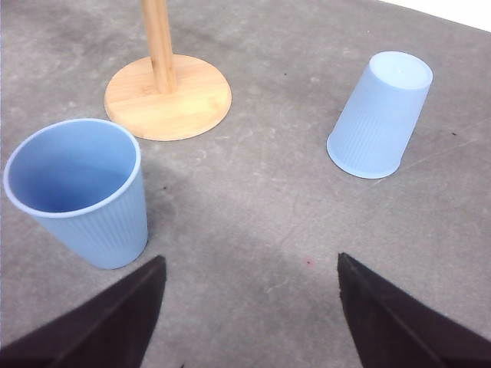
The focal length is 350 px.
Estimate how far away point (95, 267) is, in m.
0.298
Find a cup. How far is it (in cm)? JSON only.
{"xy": [77, 192], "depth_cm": 28.6}
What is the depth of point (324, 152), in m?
0.393
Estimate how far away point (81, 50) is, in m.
0.480
